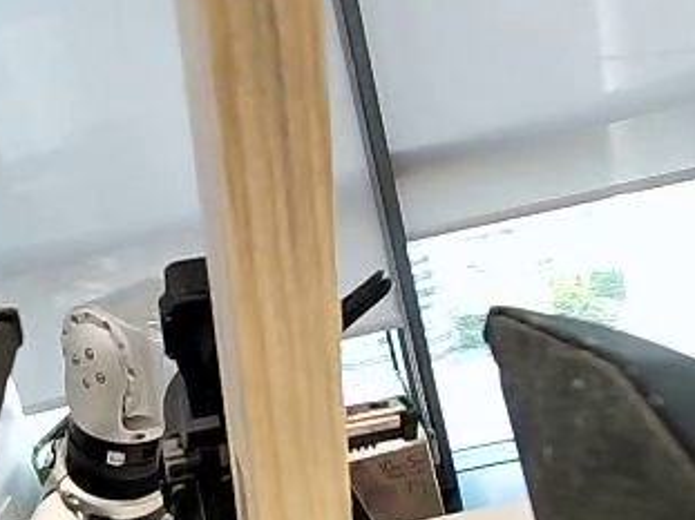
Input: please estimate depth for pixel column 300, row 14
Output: Close to 8.4 cm.
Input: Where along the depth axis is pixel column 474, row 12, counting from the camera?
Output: I'd say 145.9 cm.
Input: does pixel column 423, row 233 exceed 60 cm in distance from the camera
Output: yes
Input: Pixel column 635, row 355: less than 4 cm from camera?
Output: no
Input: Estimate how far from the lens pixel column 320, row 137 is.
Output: Maybe 8.7 cm.
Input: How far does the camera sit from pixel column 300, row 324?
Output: About 8.9 cm.
